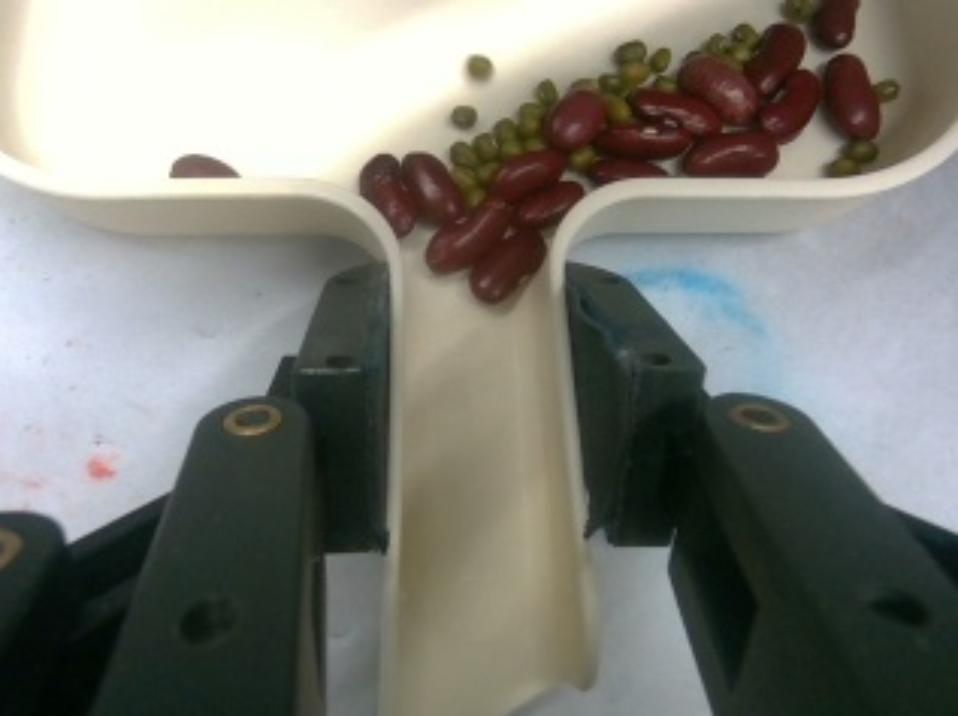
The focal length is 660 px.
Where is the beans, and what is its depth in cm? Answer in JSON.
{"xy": [584, 137], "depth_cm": 10.5}
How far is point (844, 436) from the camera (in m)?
0.116
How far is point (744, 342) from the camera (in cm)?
11.9
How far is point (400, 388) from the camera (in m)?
0.091
